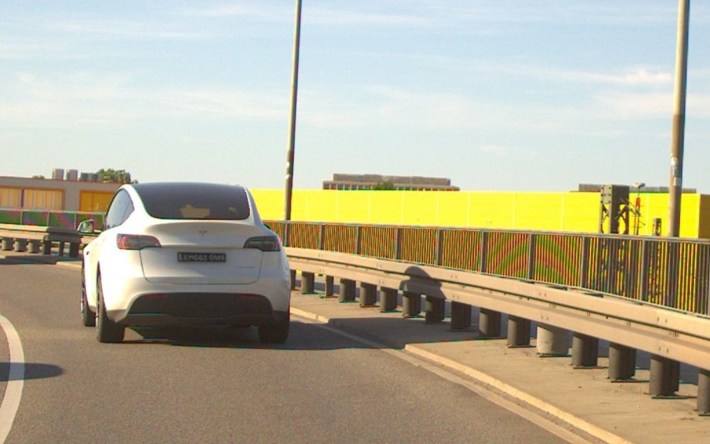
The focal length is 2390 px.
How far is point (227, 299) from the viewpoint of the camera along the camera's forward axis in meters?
22.9

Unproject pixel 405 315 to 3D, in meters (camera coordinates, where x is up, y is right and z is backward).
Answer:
(-1.02, 0.54, -26.06)

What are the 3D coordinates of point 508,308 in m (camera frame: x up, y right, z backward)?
(-0.84, 1.50, -23.36)

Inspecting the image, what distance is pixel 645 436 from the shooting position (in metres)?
14.3

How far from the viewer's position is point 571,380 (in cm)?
1792

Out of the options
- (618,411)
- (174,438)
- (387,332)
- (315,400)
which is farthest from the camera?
(387,332)

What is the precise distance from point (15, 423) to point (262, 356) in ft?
19.0

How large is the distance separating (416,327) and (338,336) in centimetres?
93

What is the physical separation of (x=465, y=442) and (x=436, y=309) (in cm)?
1282

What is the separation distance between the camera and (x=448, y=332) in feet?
77.5

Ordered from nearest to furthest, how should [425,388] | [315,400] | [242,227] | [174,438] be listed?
[174,438] → [315,400] → [425,388] → [242,227]

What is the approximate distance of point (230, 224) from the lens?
895 inches

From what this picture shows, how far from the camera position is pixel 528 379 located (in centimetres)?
1827

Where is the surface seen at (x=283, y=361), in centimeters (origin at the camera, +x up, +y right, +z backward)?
(-118, -61, -2050)

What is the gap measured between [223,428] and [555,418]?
2.40 m

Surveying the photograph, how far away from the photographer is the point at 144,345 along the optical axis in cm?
2231

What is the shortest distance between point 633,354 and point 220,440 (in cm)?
478

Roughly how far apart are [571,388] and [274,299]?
6.00 meters

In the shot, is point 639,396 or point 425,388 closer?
point 639,396

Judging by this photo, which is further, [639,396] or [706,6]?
[706,6]

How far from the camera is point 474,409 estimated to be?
1636 cm

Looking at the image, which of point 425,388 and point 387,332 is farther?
point 387,332

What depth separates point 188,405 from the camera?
53.7 feet
